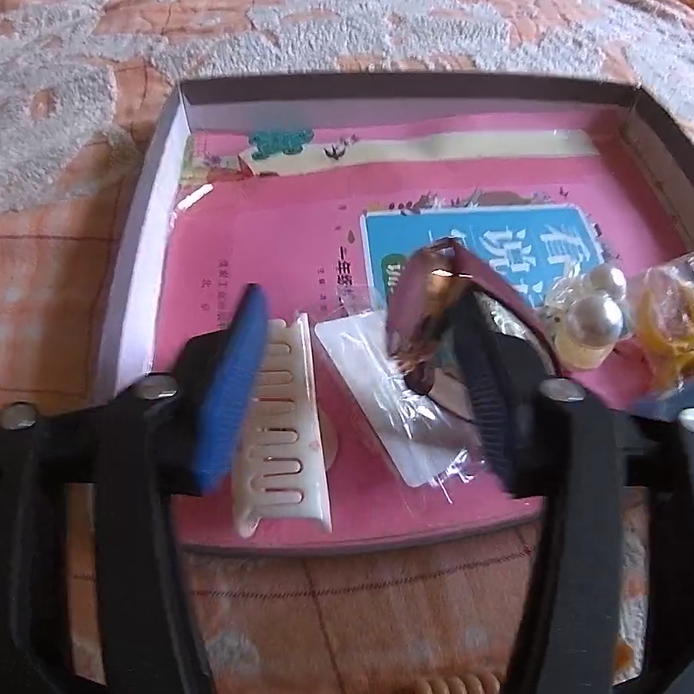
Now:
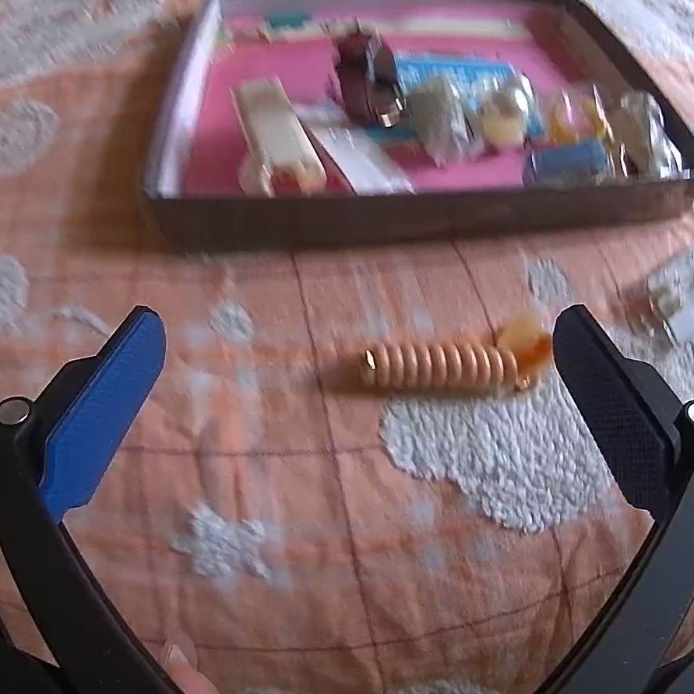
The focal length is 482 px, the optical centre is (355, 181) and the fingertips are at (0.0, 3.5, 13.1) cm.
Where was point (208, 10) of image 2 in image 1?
[169, 130]
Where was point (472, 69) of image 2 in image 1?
[532, 223]
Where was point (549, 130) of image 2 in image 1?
[638, 332]
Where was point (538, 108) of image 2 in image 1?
[626, 300]
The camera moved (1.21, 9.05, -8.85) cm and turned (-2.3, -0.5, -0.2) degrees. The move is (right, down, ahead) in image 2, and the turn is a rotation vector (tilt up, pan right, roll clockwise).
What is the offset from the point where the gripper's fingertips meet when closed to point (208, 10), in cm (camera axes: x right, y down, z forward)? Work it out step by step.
In image 1: (169, 130)
Lens distortion: too large to triangulate
Depth ≈ 31.9 cm
Right of the camera ≈ -10.6 cm
Down from the camera ≈ -12.3 cm
Offset = (right, down, depth) - fingertips = (-10.6, -12.3, 31.9) - (0.0, 3.5, 13.1) = (-10.6, -15.8, 18.8) cm
Between the fingers? no
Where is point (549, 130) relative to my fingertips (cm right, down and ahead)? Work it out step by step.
In image 1: (638, 332)
Lens distortion: too large to triangulate
Depth ≈ 27.0 cm
Right of the camera ≈ 11.6 cm
Down from the camera ≈ -3.0 cm
Offset = (right, down, depth) - fingertips = (11.6, -3.0, 27.0) - (0.0, 3.5, 13.1) = (11.6, -6.5, 13.9) cm
Between the fingers? no
